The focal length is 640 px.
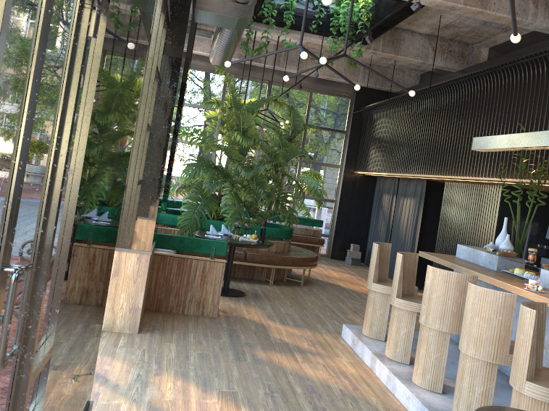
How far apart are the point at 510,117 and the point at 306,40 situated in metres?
4.10

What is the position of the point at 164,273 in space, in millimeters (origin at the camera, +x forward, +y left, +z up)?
(7271, 1194, -743)

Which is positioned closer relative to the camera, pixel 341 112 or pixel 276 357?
pixel 276 357

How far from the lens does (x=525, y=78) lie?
743 cm

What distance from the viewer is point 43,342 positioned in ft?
4.30

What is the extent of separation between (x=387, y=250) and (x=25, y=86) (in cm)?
606

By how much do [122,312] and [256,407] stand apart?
2036mm

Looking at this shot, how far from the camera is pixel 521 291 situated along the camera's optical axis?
5.09m

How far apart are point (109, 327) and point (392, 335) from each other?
103 inches

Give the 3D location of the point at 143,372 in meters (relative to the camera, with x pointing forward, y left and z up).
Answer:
(5.20, 1.00, -1.29)

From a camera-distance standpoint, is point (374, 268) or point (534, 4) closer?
point (374, 268)

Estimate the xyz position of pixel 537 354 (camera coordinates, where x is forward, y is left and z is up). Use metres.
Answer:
(3.91, -1.64, -0.93)

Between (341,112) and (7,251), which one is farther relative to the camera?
(341,112)

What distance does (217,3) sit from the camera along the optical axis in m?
7.10

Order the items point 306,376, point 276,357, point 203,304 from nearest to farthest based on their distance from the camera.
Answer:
1. point 306,376
2. point 276,357
3. point 203,304

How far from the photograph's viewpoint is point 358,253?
14.1 meters

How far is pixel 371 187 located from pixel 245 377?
388 inches

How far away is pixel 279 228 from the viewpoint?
11.3 m

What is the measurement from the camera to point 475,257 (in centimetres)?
684

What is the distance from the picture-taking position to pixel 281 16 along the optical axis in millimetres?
9885

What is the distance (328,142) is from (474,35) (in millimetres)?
5244

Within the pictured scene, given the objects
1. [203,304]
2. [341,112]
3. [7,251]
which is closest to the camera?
[7,251]

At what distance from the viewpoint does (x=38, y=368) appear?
1313 millimetres
